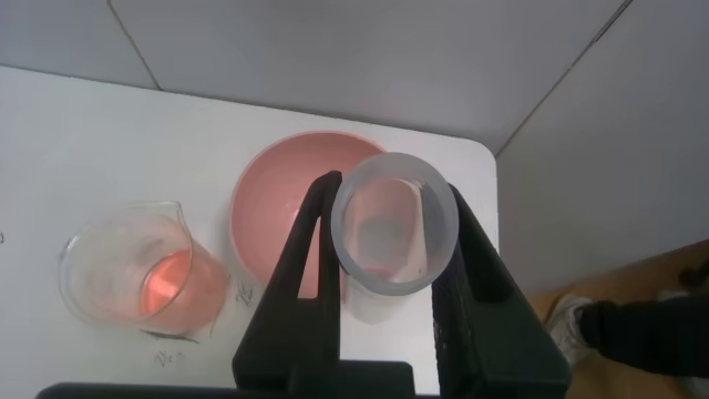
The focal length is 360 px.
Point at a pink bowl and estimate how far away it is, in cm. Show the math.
Location: (314, 153)
Edge pixels: (235, 248), (339, 132)
Apparent size = sqrt((339 - 235)^2 + (248 - 132)^2) = 156 px
True size: about 12.9 cm
Depth = focal length * true size / apparent size = 360 * 12.9 / 156 = 29.8 cm
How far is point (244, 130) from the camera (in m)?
0.39
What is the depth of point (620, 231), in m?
0.58
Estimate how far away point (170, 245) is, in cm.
32.7
